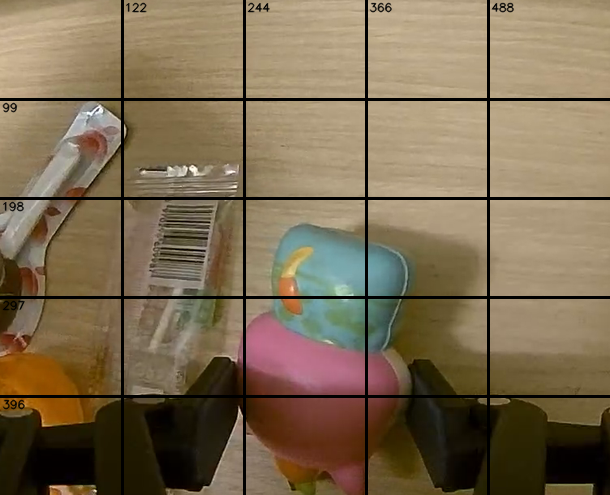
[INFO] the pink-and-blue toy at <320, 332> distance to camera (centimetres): 11.6
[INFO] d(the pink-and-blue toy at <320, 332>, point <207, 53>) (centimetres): 10.3
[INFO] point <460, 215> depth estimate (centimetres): 15.6
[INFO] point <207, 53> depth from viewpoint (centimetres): 17.9
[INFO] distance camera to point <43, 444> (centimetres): 8.2
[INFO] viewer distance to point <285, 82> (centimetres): 17.1
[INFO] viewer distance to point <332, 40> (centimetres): 16.9
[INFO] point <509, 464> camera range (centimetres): 7.5
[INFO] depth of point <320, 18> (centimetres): 17.1
